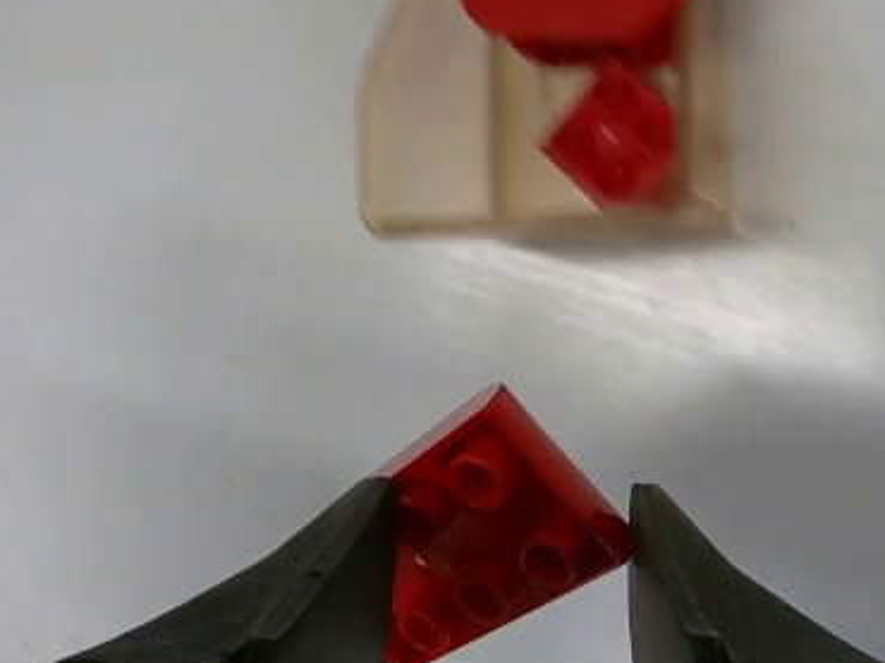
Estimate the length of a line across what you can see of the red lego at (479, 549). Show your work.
Actual span ~ 3.2 cm
Endpoints: (421, 438), (515, 618)
Span in the image = sqrt((515 - 421)**2 + (618 - 438)**2) = 203 px
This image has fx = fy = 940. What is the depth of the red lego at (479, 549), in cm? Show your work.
Depth = focal length * actual span / span in the image = 940 * 3.2 / 203 = 14.8 cm
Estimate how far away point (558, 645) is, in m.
0.28
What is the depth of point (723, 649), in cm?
8.1
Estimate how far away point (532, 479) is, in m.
0.14
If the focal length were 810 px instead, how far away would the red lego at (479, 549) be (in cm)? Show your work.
Depth = focal length * actual span / span in the image = 810 * 3.2 / 203 = 12.8 cm
